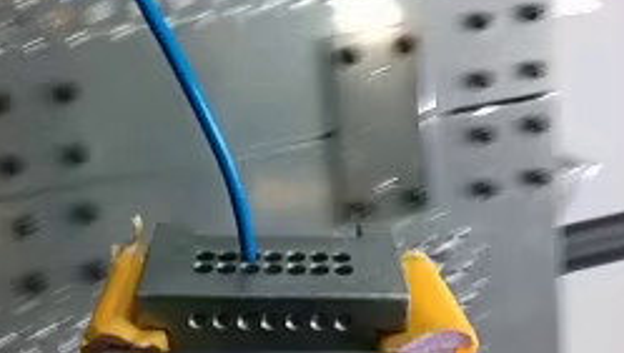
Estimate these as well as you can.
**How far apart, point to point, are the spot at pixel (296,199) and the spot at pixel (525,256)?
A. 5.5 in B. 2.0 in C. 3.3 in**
A

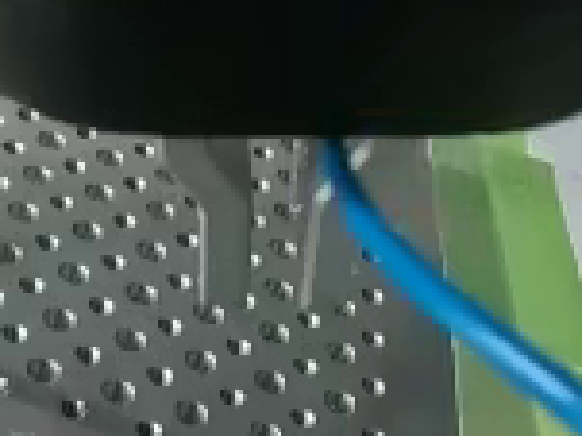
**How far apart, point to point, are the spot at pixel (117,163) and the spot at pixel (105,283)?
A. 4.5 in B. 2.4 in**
B

